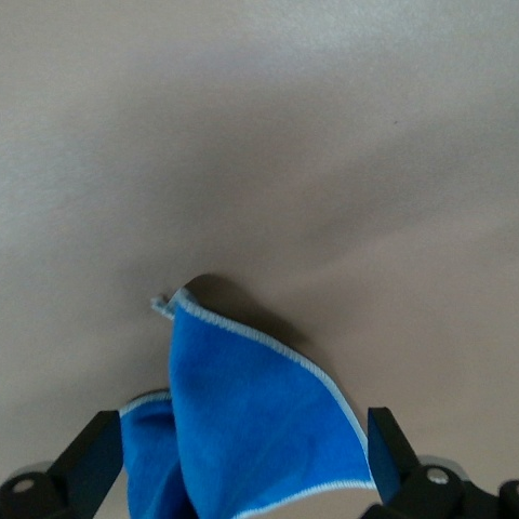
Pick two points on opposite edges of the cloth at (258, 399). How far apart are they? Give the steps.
Actual size ≈ 14.6 cm
Edges: (121, 410), (341, 393)
Size in the image = √((341 − 121)² + (410 − 393)²) = 221 px
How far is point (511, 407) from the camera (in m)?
0.268
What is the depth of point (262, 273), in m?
0.236
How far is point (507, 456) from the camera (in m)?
0.288
